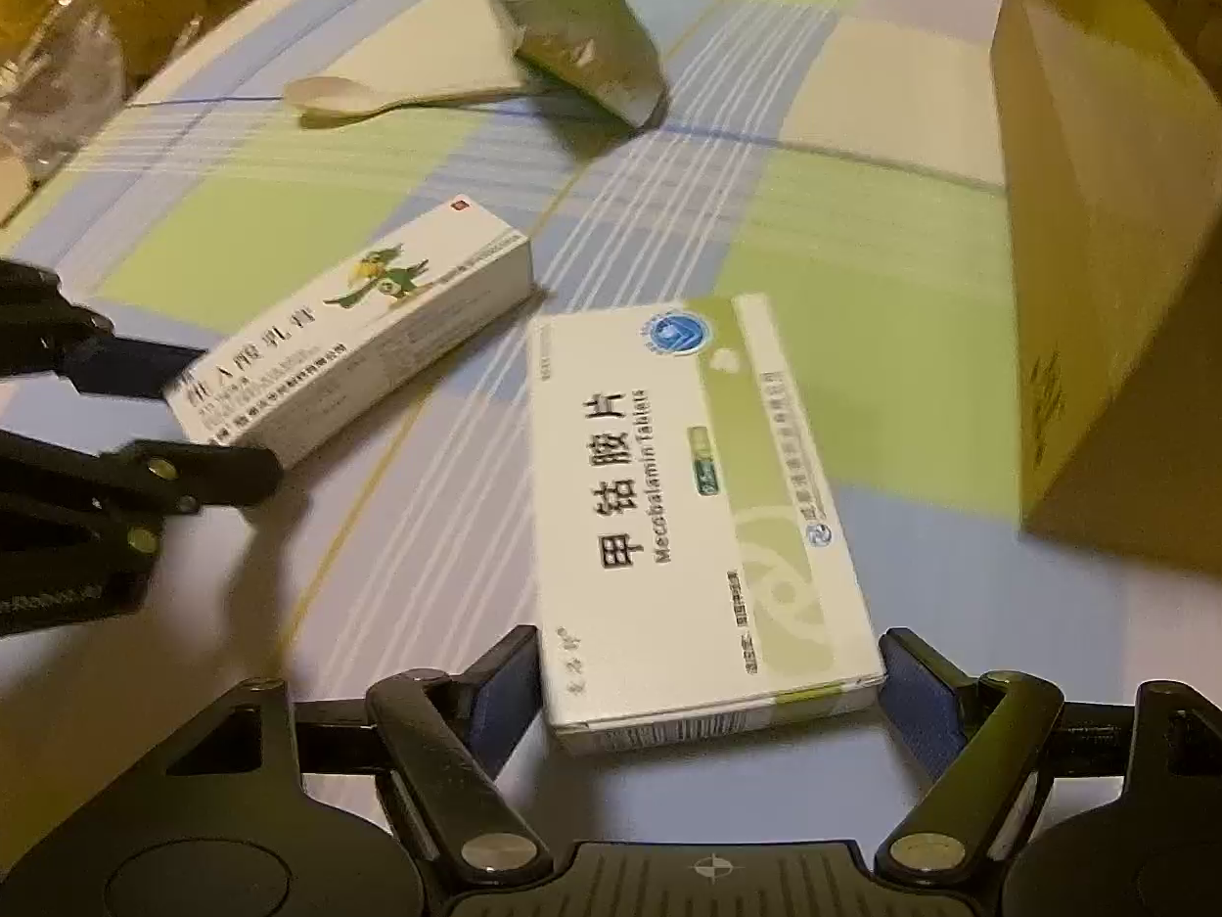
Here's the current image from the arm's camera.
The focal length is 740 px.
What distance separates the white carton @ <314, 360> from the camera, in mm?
Around 190 mm.
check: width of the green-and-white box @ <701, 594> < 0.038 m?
Nope.
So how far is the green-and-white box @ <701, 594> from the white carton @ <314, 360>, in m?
Best guess: 0.137 m.
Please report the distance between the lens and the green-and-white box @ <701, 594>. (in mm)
The camera is 134 mm from the green-and-white box @ <701, 594>.
